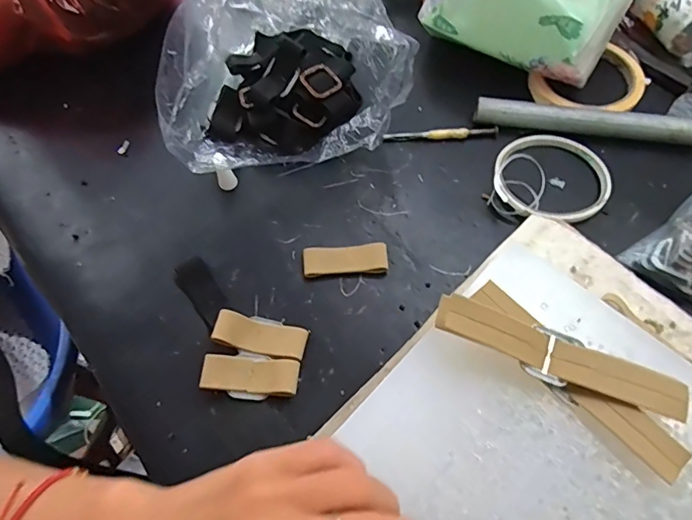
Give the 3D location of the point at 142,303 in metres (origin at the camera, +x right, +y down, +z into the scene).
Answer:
(-0.142, 0.031, 0.333)

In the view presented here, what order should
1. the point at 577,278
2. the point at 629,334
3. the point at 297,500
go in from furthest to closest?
the point at 577,278 → the point at 629,334 → the point at 297,500

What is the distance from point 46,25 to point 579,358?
0.468m

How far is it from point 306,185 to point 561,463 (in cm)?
25.7

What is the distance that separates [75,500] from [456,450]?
17.7cm

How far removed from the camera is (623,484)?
0.238 m

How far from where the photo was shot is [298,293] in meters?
0.340

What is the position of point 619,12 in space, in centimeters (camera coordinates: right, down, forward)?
(21.2, -19.1, 37.1)

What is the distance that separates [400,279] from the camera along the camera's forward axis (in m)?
0.345

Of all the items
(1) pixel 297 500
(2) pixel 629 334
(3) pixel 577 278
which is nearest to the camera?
(1) pixel 297 500

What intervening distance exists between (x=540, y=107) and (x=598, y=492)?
0.930ft

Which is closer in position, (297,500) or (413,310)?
(297,500)

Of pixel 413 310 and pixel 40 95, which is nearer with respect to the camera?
pixel 413 310

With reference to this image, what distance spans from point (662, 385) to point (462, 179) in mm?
199

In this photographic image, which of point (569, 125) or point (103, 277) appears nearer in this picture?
point (103, 277)

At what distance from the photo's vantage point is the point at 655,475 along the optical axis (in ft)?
0.779

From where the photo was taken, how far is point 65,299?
0.339m

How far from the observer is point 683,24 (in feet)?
1.293

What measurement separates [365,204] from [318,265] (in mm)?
65

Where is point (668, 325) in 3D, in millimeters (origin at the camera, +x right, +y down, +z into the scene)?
(198, 40, 295)

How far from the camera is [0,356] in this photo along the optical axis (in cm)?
48.1

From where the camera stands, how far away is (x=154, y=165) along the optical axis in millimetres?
397

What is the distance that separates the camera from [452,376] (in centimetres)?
26.4
